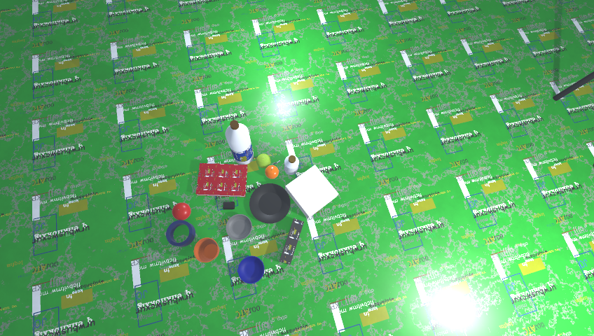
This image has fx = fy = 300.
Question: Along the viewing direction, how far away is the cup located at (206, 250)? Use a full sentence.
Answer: From where the picture was taken, the cup located at (206, 250) is about 1.20 meters away.

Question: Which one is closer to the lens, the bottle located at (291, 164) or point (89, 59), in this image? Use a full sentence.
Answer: Comparing the bottle located at (291, 164) and point (89, 59), the smaller distance from the camera belongs to the bottle located at (291, 164).

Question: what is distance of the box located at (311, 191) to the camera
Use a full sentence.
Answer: The box located at (311, 191) has a depth from the camera of 1.25 meters.

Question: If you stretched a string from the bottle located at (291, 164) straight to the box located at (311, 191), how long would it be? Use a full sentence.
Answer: A straight line from the bottle located at (291, 164) to the box located at (311, 191) would be 0.14 meters long.

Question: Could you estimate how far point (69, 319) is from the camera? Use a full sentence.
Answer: In this image, the depth of point (69, 319) is roughly 1.10 meters.

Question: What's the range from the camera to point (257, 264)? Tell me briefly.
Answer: Point (257, 264) has a depth from the camera of 1.20 meters.

